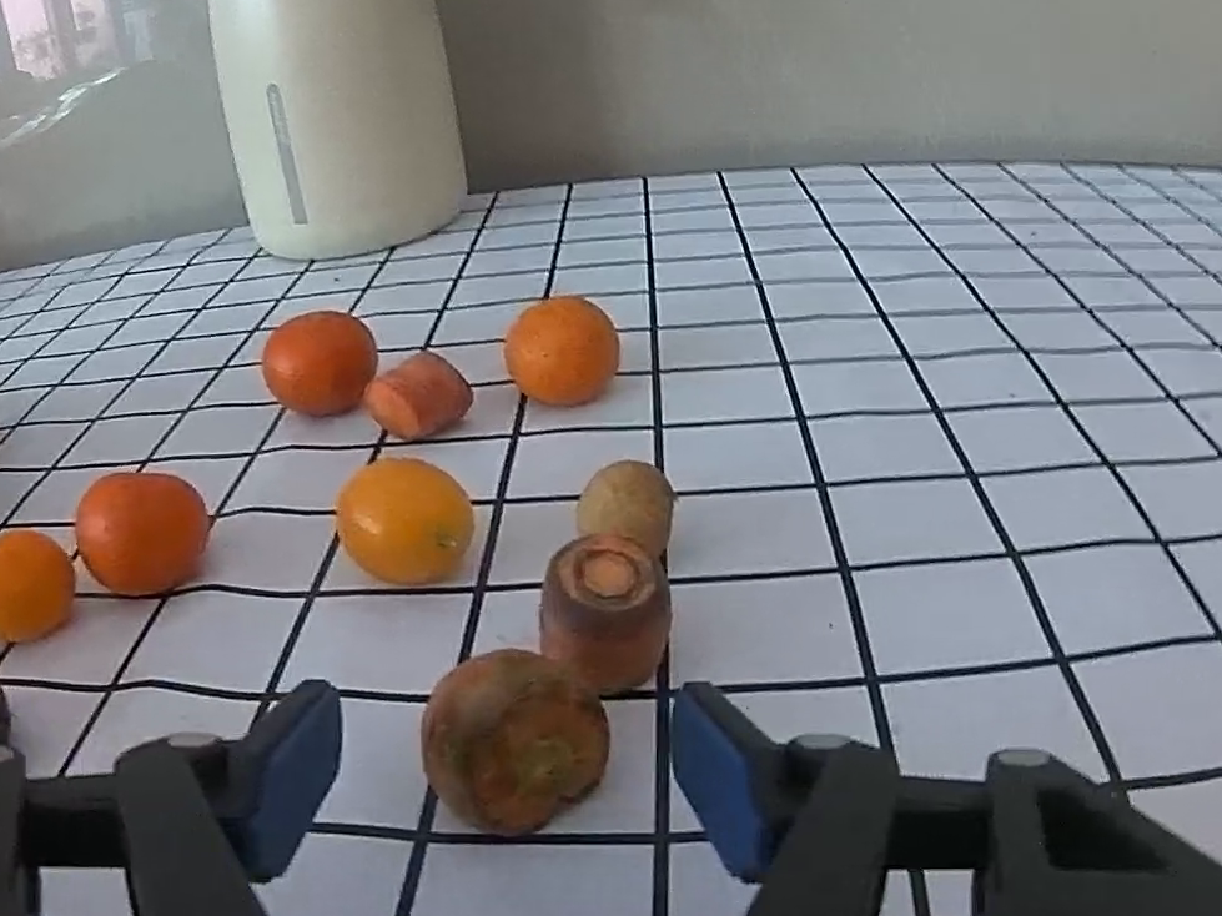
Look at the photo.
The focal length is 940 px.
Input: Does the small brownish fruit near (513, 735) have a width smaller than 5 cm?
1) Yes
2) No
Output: 1
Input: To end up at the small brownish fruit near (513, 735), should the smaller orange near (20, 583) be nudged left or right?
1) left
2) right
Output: 2
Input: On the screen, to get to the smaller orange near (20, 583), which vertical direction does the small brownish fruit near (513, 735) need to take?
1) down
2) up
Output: 2
